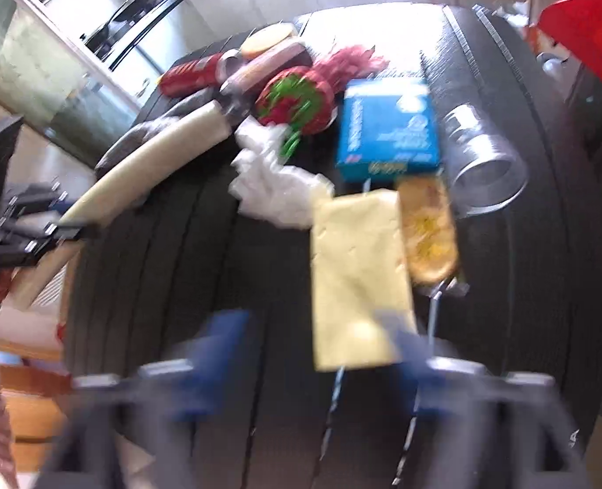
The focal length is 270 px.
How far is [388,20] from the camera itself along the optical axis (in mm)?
329

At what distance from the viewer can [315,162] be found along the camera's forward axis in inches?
10.73

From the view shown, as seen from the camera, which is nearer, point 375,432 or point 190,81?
point 375,432

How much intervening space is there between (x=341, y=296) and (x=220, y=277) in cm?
13.8

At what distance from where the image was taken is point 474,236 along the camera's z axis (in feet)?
0.636

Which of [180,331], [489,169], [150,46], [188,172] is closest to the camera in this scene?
[489,169]

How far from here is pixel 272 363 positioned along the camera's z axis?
219 millimetres

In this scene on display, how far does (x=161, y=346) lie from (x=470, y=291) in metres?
0.310

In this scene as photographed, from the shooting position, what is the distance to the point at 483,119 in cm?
22.3

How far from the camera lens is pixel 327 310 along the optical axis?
0.177 meters

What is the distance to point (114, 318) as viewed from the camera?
12.08 inches

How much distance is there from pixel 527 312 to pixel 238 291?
257 millimetres

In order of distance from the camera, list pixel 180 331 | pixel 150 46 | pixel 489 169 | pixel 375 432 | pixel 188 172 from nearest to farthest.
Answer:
pixel 375 432
pixel 489 169
pixel 180 331
pixel 188 172
pixel 150 46

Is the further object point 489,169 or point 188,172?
point 188,172

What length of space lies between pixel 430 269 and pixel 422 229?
3.3 centimetres

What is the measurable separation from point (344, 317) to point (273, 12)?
212.6 cm

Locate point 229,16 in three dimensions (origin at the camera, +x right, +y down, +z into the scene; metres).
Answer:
(-0.559, -1.704, 1.477)

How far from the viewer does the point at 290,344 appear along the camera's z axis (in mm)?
219

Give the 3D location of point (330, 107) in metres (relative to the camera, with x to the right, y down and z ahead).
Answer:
(0.030, -0.142, 0.258)

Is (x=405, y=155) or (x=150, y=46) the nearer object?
(x=405, y=155)

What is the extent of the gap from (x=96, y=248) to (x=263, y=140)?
1.189ft

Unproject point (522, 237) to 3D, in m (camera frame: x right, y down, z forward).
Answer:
(0.187, -0.007, 0.177)

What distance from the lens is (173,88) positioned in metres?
0.379
